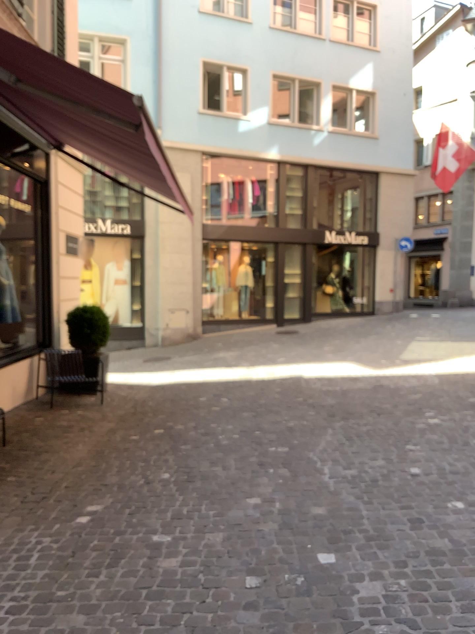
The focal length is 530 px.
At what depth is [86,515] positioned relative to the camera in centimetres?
349

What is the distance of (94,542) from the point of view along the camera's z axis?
308 centimetres

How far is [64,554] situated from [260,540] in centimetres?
108

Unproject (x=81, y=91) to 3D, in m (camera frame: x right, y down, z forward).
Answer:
(-1.05, -1.49, 3.56)

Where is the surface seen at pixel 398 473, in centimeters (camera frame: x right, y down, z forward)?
(119, 117, 397)

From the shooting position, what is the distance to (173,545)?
3.00 meters

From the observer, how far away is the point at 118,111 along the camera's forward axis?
358 cm

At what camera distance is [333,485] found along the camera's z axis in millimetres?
3781

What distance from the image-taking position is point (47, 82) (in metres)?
3.60

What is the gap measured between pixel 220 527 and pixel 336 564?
0.79m

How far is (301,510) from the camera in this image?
133 inches

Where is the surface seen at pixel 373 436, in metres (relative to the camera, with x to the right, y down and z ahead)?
(1.24, 1.10, 4.89)

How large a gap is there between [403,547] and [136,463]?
244 centimetres

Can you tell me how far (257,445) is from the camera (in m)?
4.77

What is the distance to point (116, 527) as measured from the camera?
327 centimetres

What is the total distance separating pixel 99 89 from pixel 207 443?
3.09 m
